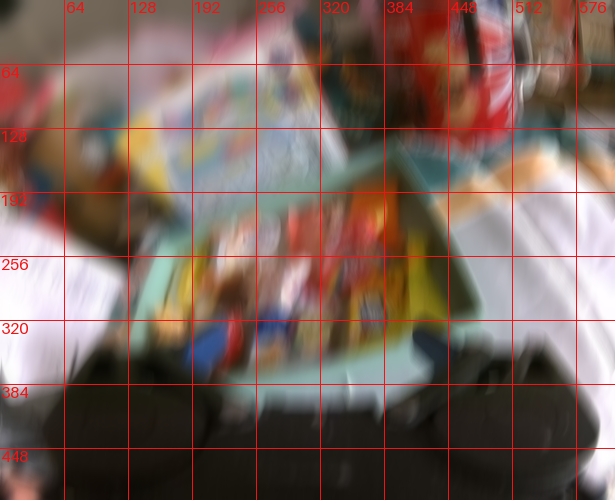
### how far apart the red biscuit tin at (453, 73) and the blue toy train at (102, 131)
Looks like 26.8 inches.

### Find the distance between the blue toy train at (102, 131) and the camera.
18.1 inches, roughly.

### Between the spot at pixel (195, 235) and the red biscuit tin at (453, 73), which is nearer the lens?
The red biscuit tin at (453, 73) is closer.

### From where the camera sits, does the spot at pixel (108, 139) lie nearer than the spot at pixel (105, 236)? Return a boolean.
True

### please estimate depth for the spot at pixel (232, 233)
The depth is 14.2 inches.

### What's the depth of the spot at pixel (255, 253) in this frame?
The depth is 13.1 inches.

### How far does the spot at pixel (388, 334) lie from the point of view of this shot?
Looks like 8.6 inches.

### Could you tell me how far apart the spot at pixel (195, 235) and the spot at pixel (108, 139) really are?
Best guess: 14.7 inches.

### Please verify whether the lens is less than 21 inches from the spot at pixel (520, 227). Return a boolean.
True

